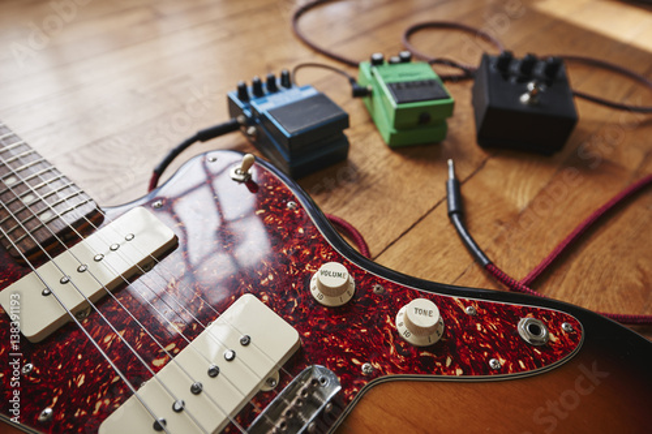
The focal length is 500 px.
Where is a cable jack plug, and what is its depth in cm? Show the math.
Location: (459, 217)
Edges: (449, 159), (483, 266)
Size in pixels = √((483 - 449)² + (266 - 159)²) = 112 px
Actual size ≈ 9.5 cm
Depth = focal length · actual size / size in pixels = 500 · 9.5 / 112 = 42.4 cm
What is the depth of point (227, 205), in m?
0.369
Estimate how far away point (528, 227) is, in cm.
42.8
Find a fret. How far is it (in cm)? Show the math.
Location: (51, 219)
Edges: (14, 240), (91, 200)
Size in pixels = √((91 - 14)² + (240 - 200)²) = 87 px
Actual size ≈ 6.0 cm
Depth = focal length · actual size / size in pixels = 500 · 6.0 / 87 = 34.5 cm
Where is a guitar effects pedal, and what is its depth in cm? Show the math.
Location: (291, 124)
Edges: (235, 90), (346, 157)
Size in pixels = √((346 - 235)² + (157 - 90)²) = 130 px
Actual size ≈ 11.4 cm
Depth = focal length · actual size / size in pixels = 500 · 11.4 / 130 = 43.8 cm
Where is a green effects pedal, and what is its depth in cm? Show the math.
Location: (406, 99)
Edges: (372, 56), (440, 141)
Size in pixels = √((440 - 372)² + (141 - 56)²) = 109 px
Actual size ≈ 10.3 cm
Depth = focal length · actual size / size in pixels = 500 · 10.3 / 109 = 47.2 cm
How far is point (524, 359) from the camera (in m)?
0.294
